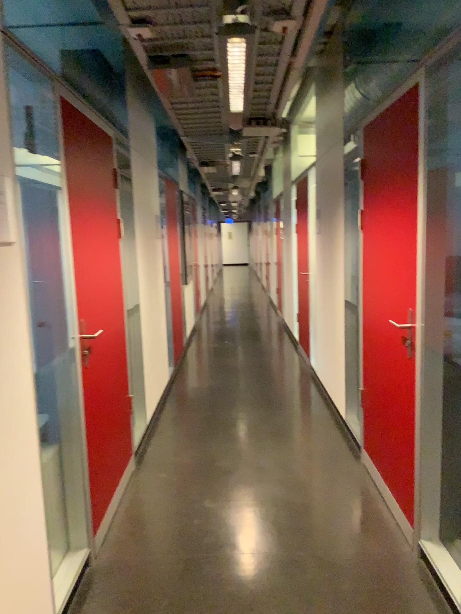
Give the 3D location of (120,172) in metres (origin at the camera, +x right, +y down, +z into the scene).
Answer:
(-0.72, -0.84, 3.35)

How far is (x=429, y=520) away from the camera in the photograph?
2.27 meters

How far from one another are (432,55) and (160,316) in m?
3.37

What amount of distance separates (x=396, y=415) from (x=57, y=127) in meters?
2.09

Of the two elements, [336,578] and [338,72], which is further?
[338,72]

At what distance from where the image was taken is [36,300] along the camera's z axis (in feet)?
7.07

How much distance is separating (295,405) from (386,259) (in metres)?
2.13

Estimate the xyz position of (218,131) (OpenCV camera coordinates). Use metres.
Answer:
(-0.09, -1.41, 4.26)

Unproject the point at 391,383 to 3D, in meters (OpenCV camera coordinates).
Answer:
(0.84, 0.43, 2.64)

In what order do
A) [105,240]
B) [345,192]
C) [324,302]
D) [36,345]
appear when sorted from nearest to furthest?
[36,345] → [105,240] → [345,192] → [324,302]

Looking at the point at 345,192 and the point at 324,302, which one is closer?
the point at 345,192

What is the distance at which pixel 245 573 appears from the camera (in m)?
2.25

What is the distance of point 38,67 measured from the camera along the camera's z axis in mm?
2049

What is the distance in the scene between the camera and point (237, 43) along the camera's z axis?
7.16 ft

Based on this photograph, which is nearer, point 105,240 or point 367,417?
point 105,240

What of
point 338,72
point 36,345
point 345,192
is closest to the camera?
point 36,345

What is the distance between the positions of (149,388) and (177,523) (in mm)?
1624

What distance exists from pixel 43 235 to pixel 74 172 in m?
0.37

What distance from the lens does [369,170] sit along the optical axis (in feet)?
9.31

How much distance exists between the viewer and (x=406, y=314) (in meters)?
2.31

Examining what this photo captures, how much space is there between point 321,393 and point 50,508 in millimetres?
2749

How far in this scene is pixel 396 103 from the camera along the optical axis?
7.81ft

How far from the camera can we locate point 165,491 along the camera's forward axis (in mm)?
2994
